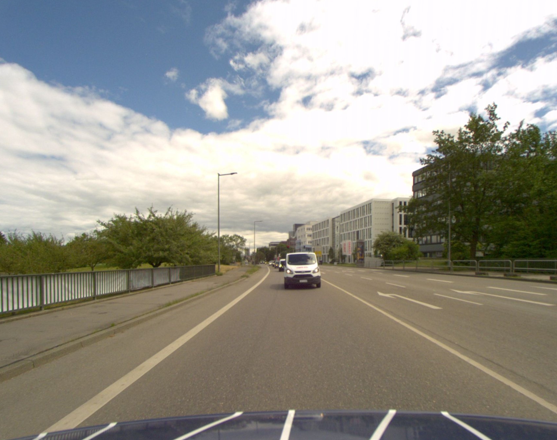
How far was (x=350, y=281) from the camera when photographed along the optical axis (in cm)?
2021

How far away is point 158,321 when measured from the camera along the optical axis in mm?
8311

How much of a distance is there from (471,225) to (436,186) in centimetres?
543

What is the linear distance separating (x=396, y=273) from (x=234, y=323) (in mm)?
22827

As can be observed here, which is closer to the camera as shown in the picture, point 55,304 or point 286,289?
point 55,304

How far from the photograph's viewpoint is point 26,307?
7799 millimetres

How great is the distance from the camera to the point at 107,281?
11.3 metres

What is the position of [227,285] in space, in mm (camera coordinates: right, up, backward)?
(-3167, -4136, -18536)

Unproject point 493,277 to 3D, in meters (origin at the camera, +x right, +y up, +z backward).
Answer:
(13.57, -3.61, -17.80)

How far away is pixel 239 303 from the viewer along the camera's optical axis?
453 inches

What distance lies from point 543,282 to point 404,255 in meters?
29.8

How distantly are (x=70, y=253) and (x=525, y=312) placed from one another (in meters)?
40.5

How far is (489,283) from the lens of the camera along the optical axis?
50.1ft

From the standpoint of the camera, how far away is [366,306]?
969cm

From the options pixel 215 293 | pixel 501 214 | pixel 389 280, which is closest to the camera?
pixel 215 293

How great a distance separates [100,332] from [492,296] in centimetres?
1294

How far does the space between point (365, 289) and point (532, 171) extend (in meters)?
22.6

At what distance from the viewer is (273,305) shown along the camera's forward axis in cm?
1088

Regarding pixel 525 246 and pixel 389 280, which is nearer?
pixel 389 280

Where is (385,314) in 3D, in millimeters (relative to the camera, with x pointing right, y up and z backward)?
(3099, -2732, -8167)

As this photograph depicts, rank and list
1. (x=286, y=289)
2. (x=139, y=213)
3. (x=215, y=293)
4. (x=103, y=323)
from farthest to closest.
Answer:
(x=139, y=213) > (x=286, y=289) > (x=215, y=293) > (x=103, y=323)

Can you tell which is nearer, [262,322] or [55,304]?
[262,322]

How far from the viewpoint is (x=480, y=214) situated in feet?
87.7
